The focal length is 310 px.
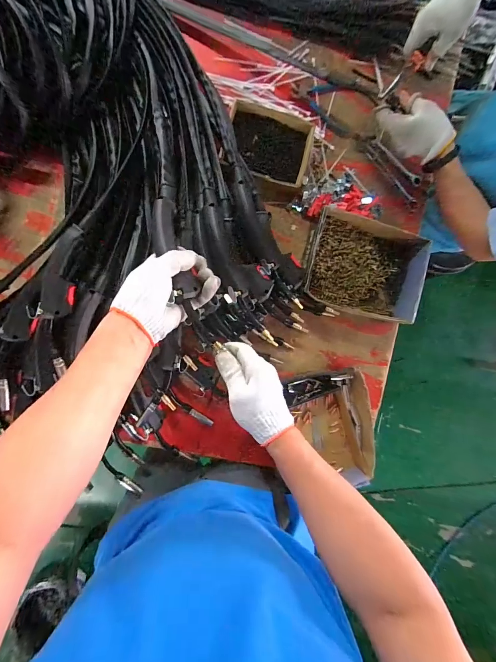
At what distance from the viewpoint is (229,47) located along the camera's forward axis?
0.64 metres

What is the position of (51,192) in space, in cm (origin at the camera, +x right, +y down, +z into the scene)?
(-37.4, -26.4, 58.4)

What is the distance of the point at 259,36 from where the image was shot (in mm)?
642

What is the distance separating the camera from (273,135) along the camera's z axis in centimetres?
65.3

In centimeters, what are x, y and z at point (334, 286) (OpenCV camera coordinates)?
(19.0, -9.7, 66.9)

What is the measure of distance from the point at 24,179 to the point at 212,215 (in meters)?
0.37

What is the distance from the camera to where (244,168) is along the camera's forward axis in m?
0.58

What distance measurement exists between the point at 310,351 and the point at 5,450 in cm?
54.3

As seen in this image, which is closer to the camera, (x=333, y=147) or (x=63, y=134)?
(x=63, y=134)

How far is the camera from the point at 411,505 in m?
1.62

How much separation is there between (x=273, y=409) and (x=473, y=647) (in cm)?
259.3

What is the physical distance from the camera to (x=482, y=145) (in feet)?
2.05

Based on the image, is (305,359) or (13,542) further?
(305,359)

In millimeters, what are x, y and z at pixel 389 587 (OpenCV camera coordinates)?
(147, 267, 320)

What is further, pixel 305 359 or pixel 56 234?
pixel 305 359

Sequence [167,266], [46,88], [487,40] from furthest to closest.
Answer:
1. [487,40]
2. [46,88]
3. [167,266]

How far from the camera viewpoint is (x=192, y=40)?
0.61 m

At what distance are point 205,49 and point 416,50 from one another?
0.41 meters

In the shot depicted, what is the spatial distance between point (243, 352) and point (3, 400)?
443mm

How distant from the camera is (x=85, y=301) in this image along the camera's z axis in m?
0.53

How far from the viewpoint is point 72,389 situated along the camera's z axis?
1.037 feet

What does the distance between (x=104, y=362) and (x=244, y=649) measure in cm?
28.4

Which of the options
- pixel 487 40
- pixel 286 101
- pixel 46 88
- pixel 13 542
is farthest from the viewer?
pixel 487 40
